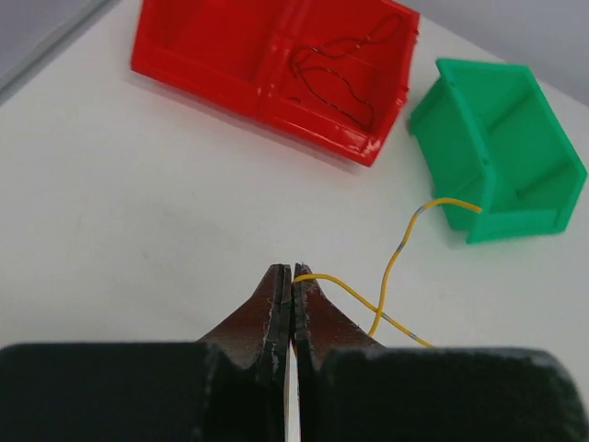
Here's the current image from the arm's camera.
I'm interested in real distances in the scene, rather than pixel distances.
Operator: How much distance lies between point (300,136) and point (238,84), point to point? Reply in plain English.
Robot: My estimate is 7.2 centimeters.
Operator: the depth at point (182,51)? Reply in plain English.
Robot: It's about 42.1 centimeters away.
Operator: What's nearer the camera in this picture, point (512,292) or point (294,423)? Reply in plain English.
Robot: Point (294,423) is nearer.
